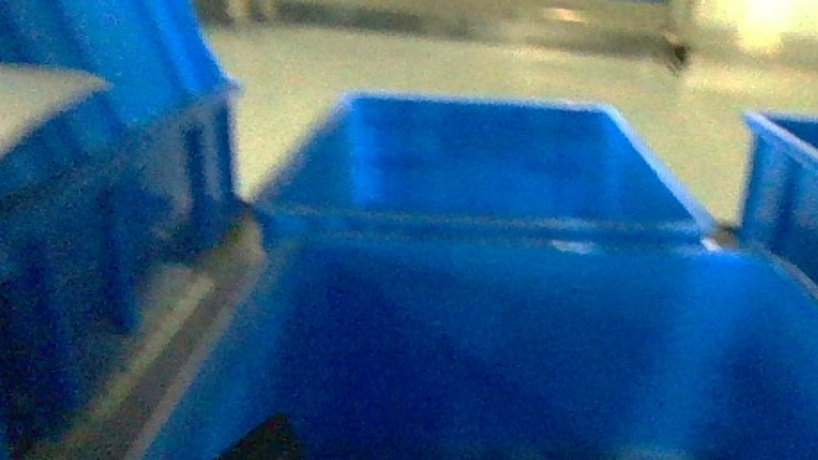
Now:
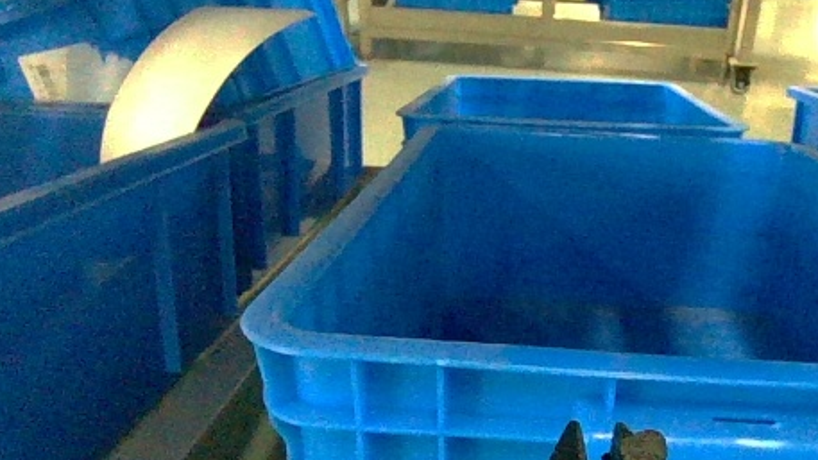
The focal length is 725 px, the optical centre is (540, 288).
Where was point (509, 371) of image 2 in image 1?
out of view
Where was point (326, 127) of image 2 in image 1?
[180, 171]
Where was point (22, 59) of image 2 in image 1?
out of view
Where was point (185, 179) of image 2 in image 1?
out of view
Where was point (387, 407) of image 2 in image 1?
out of view
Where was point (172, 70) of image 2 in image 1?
out of view
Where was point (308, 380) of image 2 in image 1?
out of view
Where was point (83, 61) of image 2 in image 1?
out of view
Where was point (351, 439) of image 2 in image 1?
out of view
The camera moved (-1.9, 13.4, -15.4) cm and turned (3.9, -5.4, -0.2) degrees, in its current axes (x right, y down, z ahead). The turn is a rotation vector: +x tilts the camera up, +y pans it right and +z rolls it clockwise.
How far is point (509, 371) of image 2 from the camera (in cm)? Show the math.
Match in image 1: out of view, so can't triangulate
Depth ≈ 21.7 cm
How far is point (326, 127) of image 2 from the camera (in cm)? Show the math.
Match in image 1: (180, 171)
Lens distortion: small
Corrected for the turn = (180, 171) rotated by (-3.9, 5.4, 0.2) degrees = (265, 224)
Parallax in y = 224 - 127 = 97 px
Pixels from centre = 224 - 288 = -64 px
Depth = (focal length * move down - pixels from centre * move ahead) / parallax = (725 * 13.4 - (-64) * (-15.4)) / 97 = (9715 - 985.6) / 97 = 8729.4 / 97 = 90.0 cm
